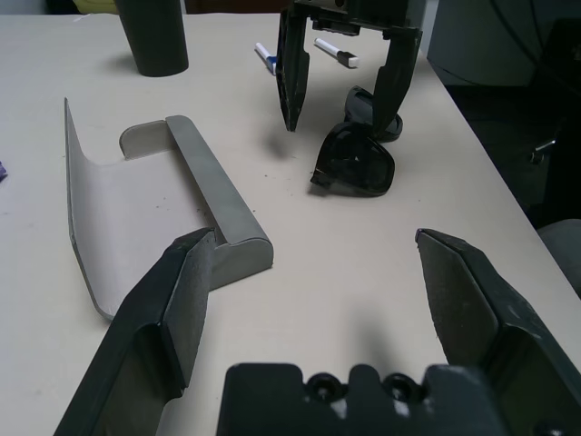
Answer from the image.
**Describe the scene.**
A robot gripper's open jaws frame a pale tabletop, with a second gripper reaching in from the top above a pair of dark sunglasses. A grey, open tray-like piece lies on the left, with a dark cylindrical container and two markers further back.

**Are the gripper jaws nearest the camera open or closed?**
Open

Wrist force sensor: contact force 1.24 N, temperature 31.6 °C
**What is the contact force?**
1.24 N

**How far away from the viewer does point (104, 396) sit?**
6.4cm

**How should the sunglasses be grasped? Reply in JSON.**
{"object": "sunglasses", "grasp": "pinch gently by the frame", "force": "low", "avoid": "pressing on or scratching the lenses"}

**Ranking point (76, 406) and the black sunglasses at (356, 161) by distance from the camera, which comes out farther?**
the black sunglasses at (356, 161)

